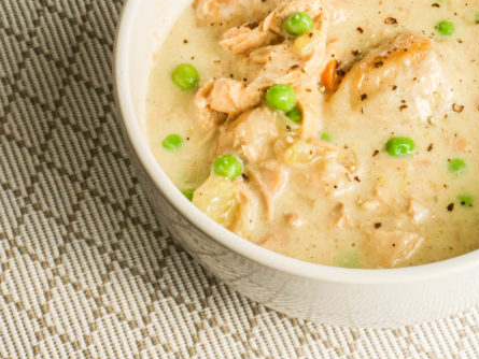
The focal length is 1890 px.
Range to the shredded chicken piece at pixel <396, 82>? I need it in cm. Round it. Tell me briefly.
Along the camera's viewing axis, the shredded chicken piece at pixel <396, 82> is 55 centimeters out.

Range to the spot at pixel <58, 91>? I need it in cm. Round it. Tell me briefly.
Along the camera's viewing axis, the spot at pixel <58, 91> is 61 centimeters out.

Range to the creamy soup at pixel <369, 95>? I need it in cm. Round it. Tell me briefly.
Along the camera's viewing axis, the creamy soup at pixel <369, 95> is 55 centimeters out.

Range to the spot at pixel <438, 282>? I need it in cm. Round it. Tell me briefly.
Along the camera's viewing axis, the spot at pixel <438, 282> is 50 centimeters out.

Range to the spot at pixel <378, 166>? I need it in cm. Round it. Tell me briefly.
Along the camera's viewing axis, the spot at pixel <378, 166> is 55 centimeters out.

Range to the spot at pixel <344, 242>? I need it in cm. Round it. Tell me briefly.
Along the camera's viewing axis, the spot at pixel <344, 242> is 53 centimeters out.

